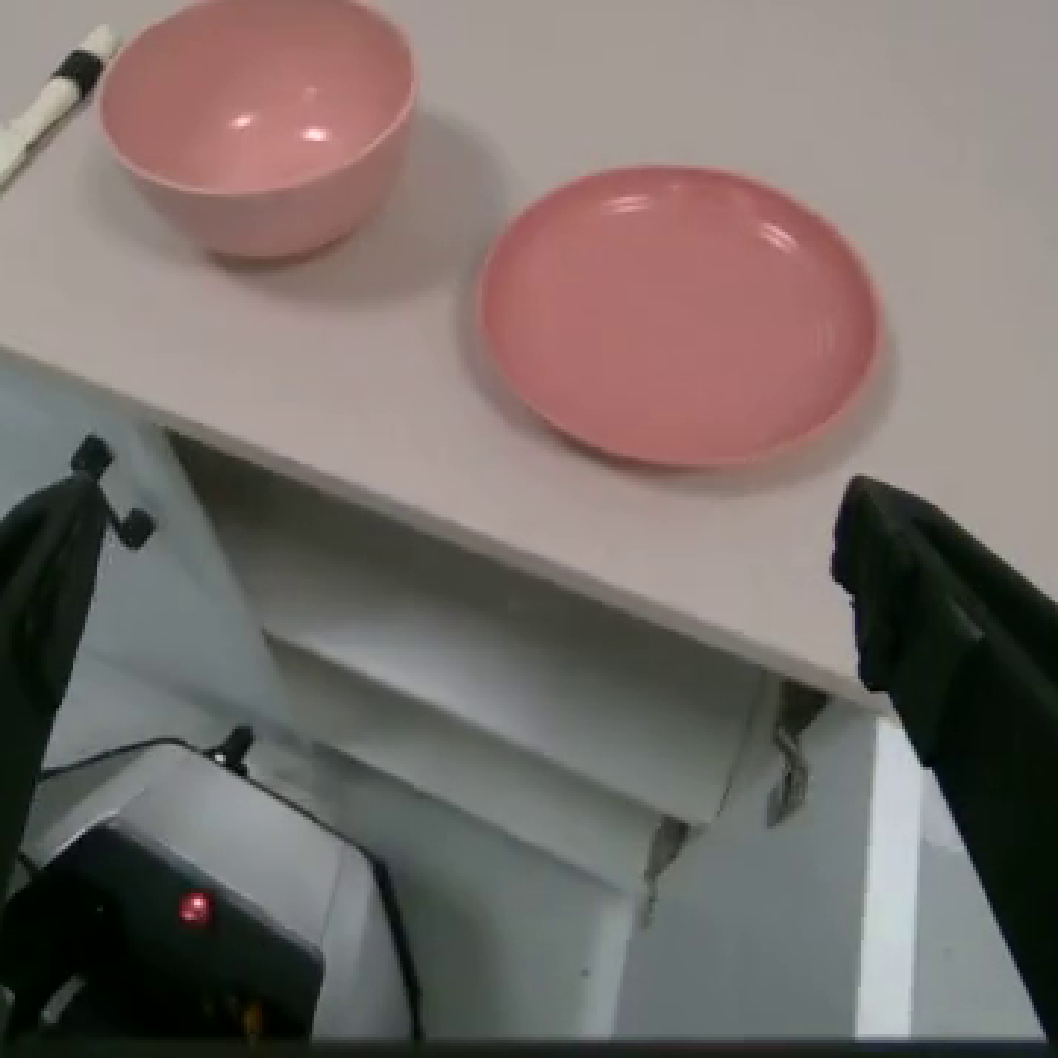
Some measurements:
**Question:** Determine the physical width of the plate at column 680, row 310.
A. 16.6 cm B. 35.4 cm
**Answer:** A

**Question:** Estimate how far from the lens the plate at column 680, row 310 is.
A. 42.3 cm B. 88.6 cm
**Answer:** A

